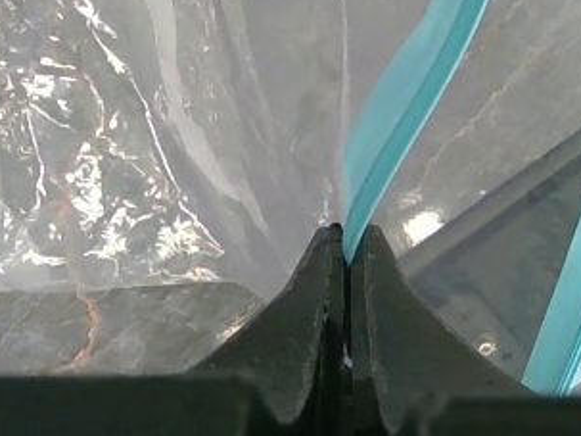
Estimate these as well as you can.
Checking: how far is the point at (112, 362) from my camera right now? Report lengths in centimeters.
Around 35.8 centimeters
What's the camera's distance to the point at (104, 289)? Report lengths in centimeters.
Around 33.3 centimeters
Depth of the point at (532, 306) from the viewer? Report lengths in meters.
Around 0.373 meters
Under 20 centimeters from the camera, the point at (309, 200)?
No
